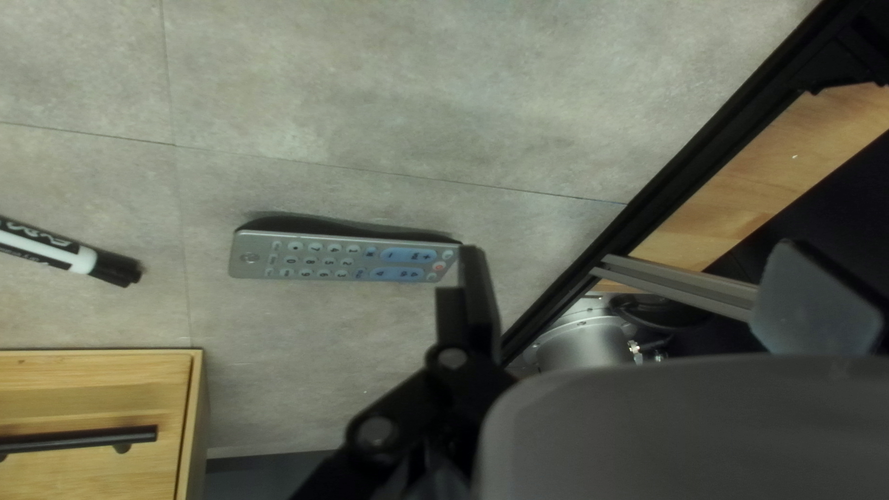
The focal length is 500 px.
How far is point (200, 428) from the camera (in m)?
0.44
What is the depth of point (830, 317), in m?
0.13
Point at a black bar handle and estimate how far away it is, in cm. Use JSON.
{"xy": [122, 436], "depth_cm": 35.9}
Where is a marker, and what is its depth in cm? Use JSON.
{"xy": [29, 243], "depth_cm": 28.3}
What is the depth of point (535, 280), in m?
0.44
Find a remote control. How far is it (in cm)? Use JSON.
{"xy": [288, 247], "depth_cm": 30.3}
